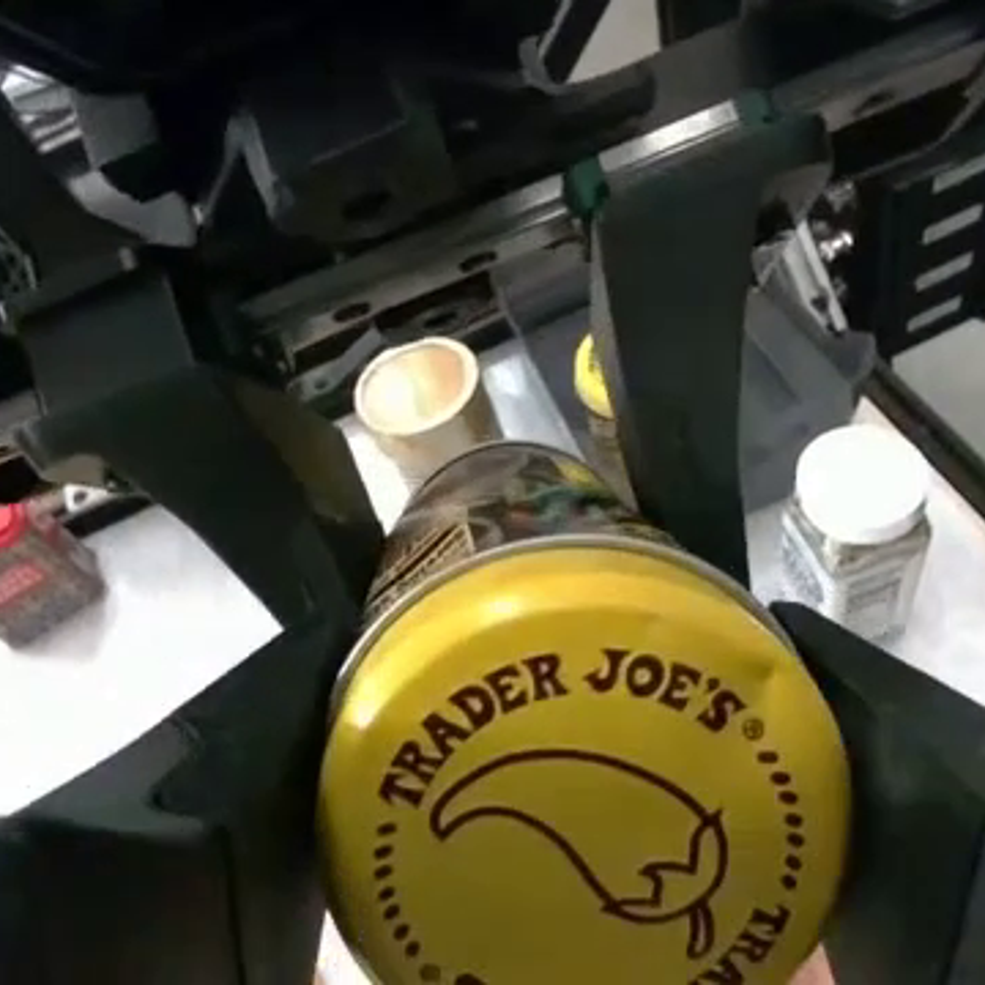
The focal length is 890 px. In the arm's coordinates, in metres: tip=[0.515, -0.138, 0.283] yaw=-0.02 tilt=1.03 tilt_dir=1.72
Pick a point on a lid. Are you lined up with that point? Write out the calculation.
Lid: pixel (586, 797)
Where the gripper would land if lowered vertically: (555, 654)
Offset right in the picture ≈ 0.007 m
Offset up in the picture ≈ -0.027 m
Picture right, in the arm's axes = (cos(yaw), sin(yaw)) = (cos(-0.02), sin(-0.02)) = (1.000, -0.020)
Picture up, in the arm's axes = (-sin(yaw), cos(yaw)) = (0.020, 1.000)
Move = offset right × picture right + offset up × picture up = 0.007 × (1.000, -0.020) + (-0.027) × (0.020, 1.000) = (0.006, -0.027) m
New position = tip + move = (0.515, -0.138) + (0.006, -0.027) = (0.521, -0.165) m
Distance to move = √(0.006² + (-0.027)²) = 0.028 m
Lined up (within 0.02 m)? 0.028 ≥ 0.02, so no
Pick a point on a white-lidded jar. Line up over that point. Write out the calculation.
White-lidded jar: pixel (855, 515)
Where the gripper would land if lowered vertically: (555, 654)
Offset right in the picture ≈ 0.077 m
Offset up in the picture ≈ 0.134 m
Picture right, in the arm's axes = (cos(yaw), sin(yaw)) = (cos(-0.02), sin(-0.02)) = (1.000, -0.020)
Picture up, in the arm's axes = (-sin(yaw), cos(yaw)) = (0.020, 1.000)
Move = offset right × picture right + offset up × picture up = 0.077 × (1.000, -0.020) + 0.134 × (0.020, 1.000) = (0.080, 0.132) m
New position = tip + move = (0.515, -0.138) + (0.080, 0.132) = (0.595, -0.006) m
Distance to move = √(0.080² + 0.132²) = 0.154 m
Lined up before moving (within 0.02 m)? 0.154 ≥ 0.02, so no
